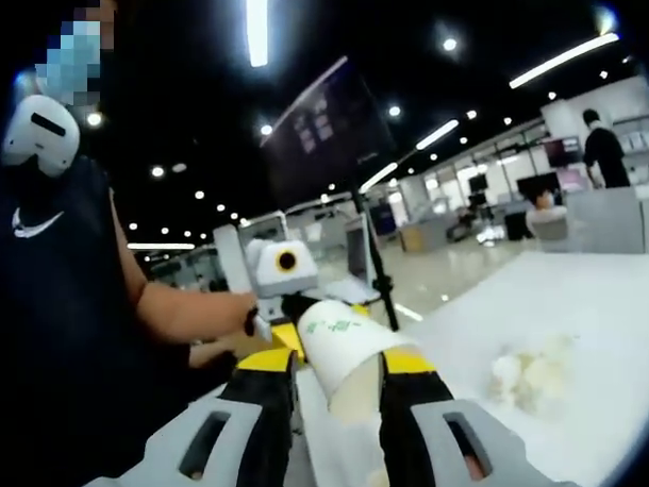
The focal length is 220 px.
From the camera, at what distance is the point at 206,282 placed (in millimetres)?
5145

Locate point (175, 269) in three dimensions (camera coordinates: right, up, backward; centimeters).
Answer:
(-388.7, -63.6, -490.8)

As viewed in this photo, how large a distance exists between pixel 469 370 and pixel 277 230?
19.764 ft

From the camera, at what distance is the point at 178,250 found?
5.029 metres

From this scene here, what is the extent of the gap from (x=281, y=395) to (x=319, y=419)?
0.450 metres

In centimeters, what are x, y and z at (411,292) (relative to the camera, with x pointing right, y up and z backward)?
(137.6, -78.4, -334.9)

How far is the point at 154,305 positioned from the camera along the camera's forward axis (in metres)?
0.303

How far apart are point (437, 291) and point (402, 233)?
93.53 inches

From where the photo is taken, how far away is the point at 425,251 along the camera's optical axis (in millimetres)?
4999

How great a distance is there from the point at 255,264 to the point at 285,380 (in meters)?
0.220

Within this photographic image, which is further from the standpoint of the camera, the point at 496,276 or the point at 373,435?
the point at 496,276

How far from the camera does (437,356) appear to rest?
0.460 m

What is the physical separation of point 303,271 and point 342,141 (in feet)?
1.566

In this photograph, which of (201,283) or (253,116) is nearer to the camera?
(253,116)

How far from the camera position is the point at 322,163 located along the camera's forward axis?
2.290 ft

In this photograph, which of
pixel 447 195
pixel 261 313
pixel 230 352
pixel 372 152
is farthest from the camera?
pixel 447 195

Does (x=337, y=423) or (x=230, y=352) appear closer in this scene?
(x=337, y=423)

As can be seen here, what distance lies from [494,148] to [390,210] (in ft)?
10.412

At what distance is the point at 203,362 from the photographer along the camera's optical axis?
0.743 meters

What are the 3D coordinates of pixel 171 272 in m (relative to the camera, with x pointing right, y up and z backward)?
(-3.977, -0.718, -4.864)

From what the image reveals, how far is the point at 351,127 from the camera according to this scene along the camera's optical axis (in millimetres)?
569

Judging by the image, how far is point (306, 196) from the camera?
2.640 ft

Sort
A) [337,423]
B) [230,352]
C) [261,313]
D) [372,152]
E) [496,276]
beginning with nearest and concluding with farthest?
[261,313]
[337,423]
[372,152]
[496,276]
[230,352]
